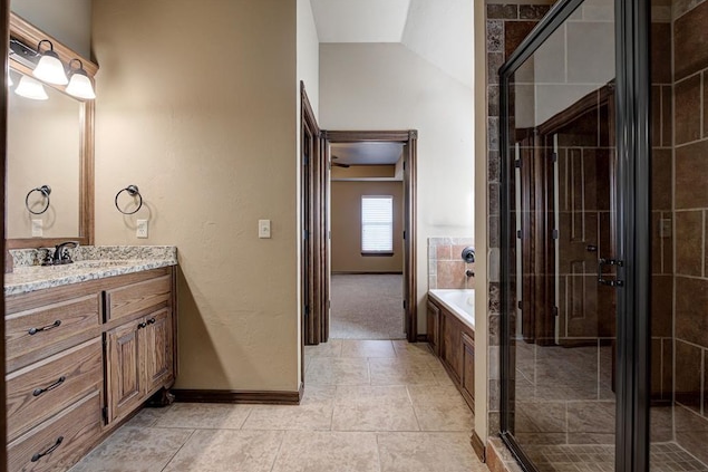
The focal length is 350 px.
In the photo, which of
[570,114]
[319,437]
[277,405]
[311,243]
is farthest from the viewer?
[311,243]

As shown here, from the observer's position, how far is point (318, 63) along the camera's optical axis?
11.4ft

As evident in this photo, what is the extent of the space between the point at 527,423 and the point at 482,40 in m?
1.82

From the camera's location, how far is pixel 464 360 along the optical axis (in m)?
2.27

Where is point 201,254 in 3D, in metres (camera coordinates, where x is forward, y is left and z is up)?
(2.24, 0.99, -0.12)

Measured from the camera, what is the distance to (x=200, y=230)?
2238 millimetres

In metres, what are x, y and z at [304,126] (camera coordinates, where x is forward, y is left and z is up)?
(2.84, 0.40, 0.90)

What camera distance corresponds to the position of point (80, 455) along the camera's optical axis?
4.97 feet

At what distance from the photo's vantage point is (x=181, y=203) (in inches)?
88.3

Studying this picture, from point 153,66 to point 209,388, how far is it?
2114 mm

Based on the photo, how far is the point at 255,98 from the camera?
7.30 feet

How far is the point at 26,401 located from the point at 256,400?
3.94ft

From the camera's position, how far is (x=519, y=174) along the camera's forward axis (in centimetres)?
164

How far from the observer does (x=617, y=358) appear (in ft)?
3.35

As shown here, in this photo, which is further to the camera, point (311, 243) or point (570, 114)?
point (311, 243)

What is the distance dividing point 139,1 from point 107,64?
45 centimetres

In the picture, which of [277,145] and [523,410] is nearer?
[523,410]

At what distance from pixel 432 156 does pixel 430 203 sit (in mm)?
475

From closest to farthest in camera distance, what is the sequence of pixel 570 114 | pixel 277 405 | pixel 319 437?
pixel 570 114 < pixel 319 437 < pixel 277 405

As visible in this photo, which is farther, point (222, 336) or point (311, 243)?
point (311, 243)

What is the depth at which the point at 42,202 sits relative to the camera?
1982 mm

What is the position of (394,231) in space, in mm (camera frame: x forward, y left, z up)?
(9189, -1062, 120)

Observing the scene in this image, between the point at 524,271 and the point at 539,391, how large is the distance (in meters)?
0.55
